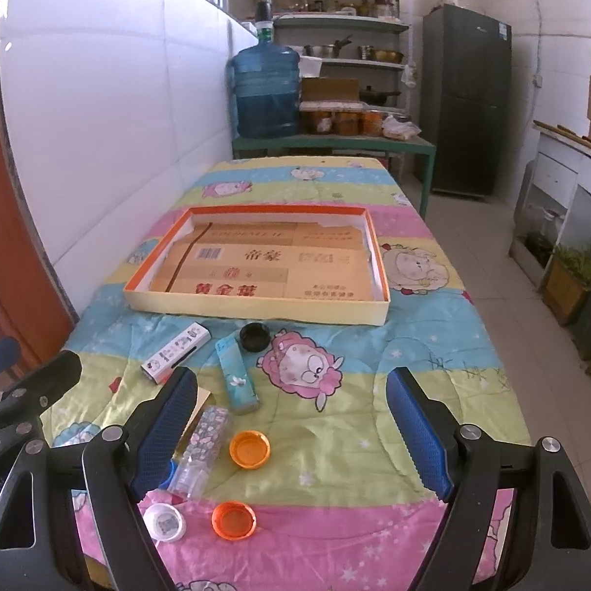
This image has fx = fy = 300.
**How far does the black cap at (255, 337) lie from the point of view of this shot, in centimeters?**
About 29.3 cm.

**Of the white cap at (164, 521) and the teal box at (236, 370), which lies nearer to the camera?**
The white cap.

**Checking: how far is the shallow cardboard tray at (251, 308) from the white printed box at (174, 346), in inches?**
About 3.5 in.

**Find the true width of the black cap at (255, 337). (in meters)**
About 0.032 m.

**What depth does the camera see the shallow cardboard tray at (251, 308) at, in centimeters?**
About 30.8 cm.

